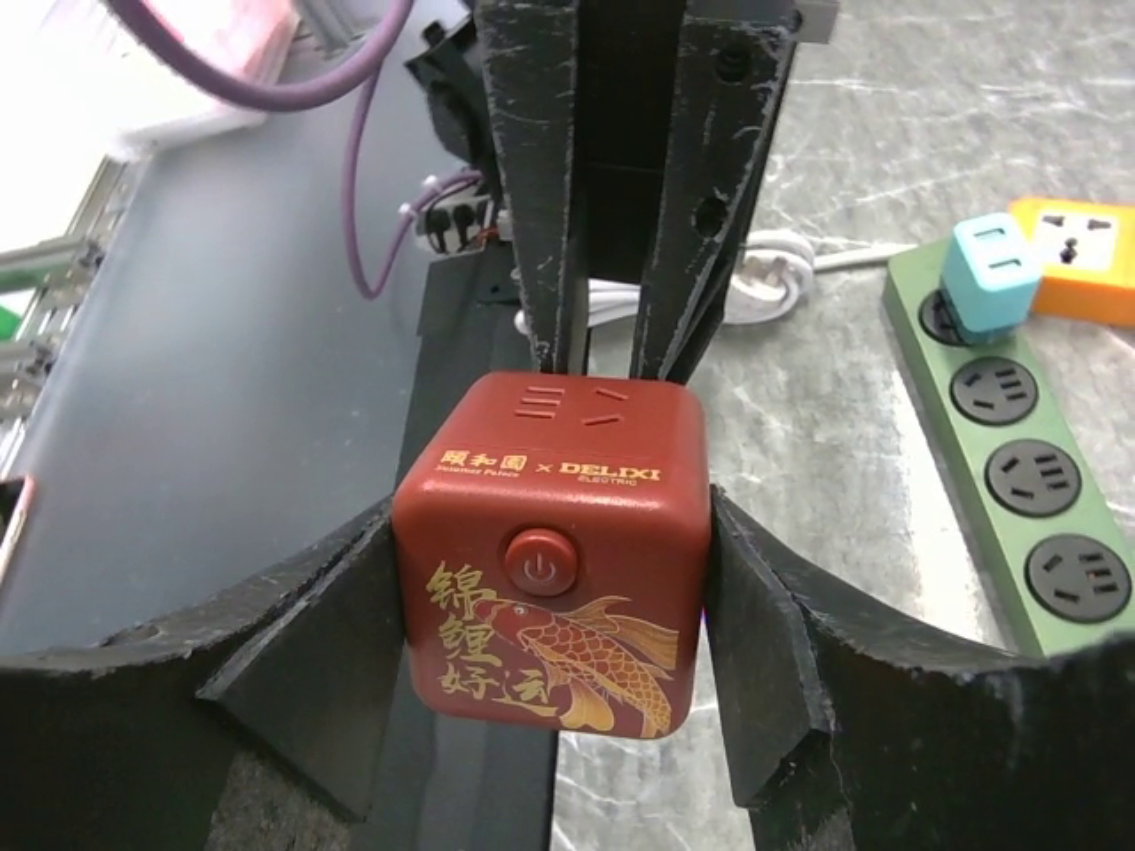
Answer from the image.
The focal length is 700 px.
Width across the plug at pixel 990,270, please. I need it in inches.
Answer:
1.7 in
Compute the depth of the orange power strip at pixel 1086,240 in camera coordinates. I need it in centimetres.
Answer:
34.3 cm
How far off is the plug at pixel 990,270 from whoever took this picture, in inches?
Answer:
11.9 in
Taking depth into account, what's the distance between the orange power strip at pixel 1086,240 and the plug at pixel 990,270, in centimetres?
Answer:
8.7 cm
